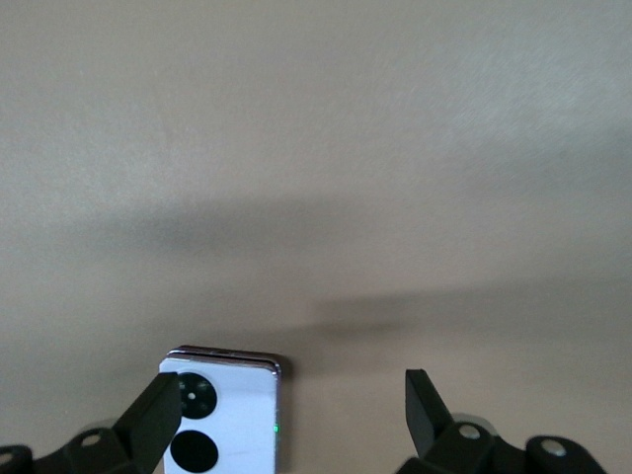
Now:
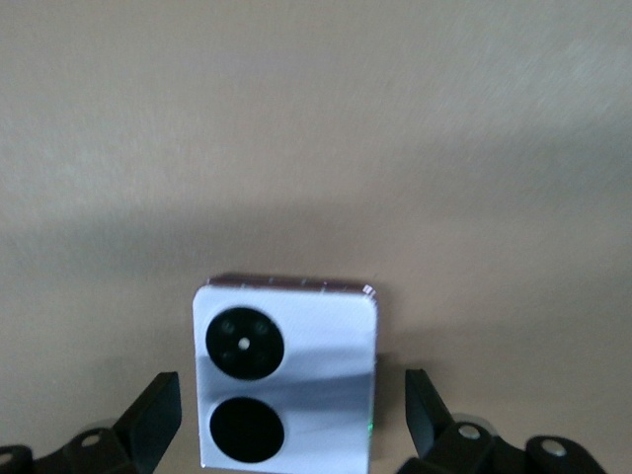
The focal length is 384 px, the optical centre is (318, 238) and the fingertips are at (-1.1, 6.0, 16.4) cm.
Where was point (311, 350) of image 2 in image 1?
[235, 401]
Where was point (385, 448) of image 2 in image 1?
[294, 462]
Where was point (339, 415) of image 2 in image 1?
[252, 445]
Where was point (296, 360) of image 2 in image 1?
[225, 407]
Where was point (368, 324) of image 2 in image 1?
[270, 387]
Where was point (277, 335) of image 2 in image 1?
[213, 391]
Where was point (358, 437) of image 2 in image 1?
[265, 460]
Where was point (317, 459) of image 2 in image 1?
[238, 471]
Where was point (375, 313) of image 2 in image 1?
[275, 380]
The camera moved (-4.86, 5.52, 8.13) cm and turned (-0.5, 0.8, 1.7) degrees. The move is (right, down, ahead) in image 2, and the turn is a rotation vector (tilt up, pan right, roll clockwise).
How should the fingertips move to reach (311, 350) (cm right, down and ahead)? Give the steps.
In image 1: (235, 401)
Lens distortion: small
With the camera's turn undone = (235, 401) rotated by (0.5, -0.8, -1.7) degrees = (235, 400)
Disparity in x = 235 − 311 = -76 px
Pixels from centre = 235 − 318 = -83 px
Depth = (focal length × move right − pixels from centre × move ahead) ÷ disparity = (384 × (-4.86) − (-83) × 8.13) ÷ (-76) = (-1866.24 − (-674.79)) ÷ (-76) = -1191.45 ÷ (-76) = 15.7 cm
Right of the camera = (x − centre x) × depth ÷ focal length = (311 − 318) × 15.7 ÷ 384 = -0.3 cm
Down from the camera = (y − centre y) × depth ÷ focal length = (350 − 238) × 15.7 ÷ 384 = 4.6 cm
Offset = (right, down, depth) − fingertips = (-0.3, 4.6, 15.7) − (-1.1, 6.0, 16.4) = (0.8, -1.4, -0.7) cm
Between the fingers? maybe
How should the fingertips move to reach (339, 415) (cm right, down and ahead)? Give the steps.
In image 1: (252, 445)
Lens distortion: small
With the camera's turn undone = (252, 445) rotated by (0.5, -0.8, -1.7) degrees = (253, 443)
Disparity in x = 253 − 339 = -86 px
Pixels from centre = 253 − 318 = -65 px
Depth = (focal length × move right − pixels from centre × move ahead) ÷ disparity = (384 × (-4.86) − (-65) × 8.13) ÷ (-86) = (-1866.24 − (-528.45)) ÷ (-86) = -1337.79 ÷ (-86) = 15.6 cm
Right of the camera = (x − centre x) × depth ÷ focal length = (339 − 318) × 15.6 ÷ 384 = 0.9 cm
Down from the camera = (y − centre y) × depth ÷ focal length = (415 − 238) × 15.6 ÷ 384 = 7.2 cm
Offset = (right, down, depth) − fingertips = (0.9, 7.2, 15.6) − (-1.1, 6.0, 16.4) = (2.0, 1.2, -0.8) cm
Between the fingers? maybe
